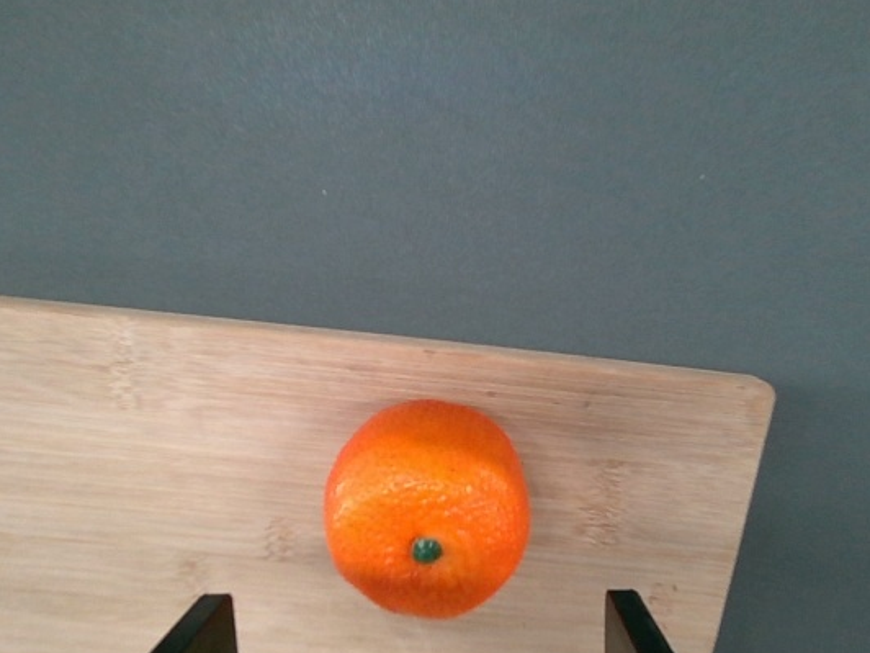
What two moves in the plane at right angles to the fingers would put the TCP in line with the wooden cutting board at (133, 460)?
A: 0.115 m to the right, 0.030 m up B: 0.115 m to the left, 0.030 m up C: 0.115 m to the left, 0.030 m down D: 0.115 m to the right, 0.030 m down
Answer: B
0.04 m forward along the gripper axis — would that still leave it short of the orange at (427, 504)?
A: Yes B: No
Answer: B
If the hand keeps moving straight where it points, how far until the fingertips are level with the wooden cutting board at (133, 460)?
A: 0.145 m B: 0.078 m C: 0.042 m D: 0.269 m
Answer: B
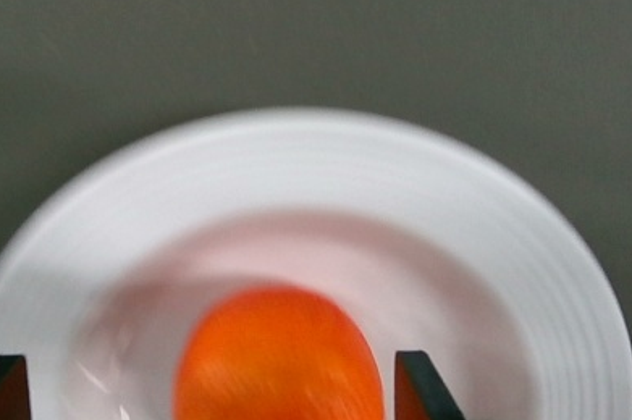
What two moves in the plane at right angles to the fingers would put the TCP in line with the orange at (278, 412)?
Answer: 0.017 m to the right, 0.006 m down
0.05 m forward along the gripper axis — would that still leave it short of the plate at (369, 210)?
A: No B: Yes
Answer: A
